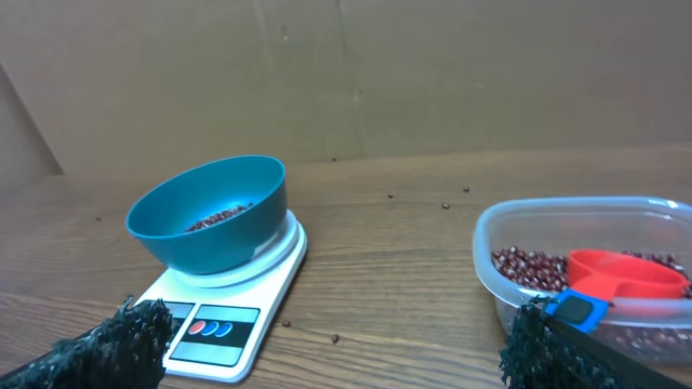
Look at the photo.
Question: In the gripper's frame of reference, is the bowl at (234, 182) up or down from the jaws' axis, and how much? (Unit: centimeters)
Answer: down: 10.3cm

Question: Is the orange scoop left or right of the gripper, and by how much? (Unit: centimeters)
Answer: right: 16.9cm

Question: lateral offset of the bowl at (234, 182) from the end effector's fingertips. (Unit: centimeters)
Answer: left: 14.2cm

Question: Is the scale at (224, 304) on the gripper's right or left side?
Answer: left

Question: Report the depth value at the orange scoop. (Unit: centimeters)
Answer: ~22.2cm

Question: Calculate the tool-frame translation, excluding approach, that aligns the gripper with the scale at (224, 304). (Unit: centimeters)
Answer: left: 11.5cm, then down: 16.4cm

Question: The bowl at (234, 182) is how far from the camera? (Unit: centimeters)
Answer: ~44.9cm

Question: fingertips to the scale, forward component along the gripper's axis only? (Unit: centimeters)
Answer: ~18.7cm

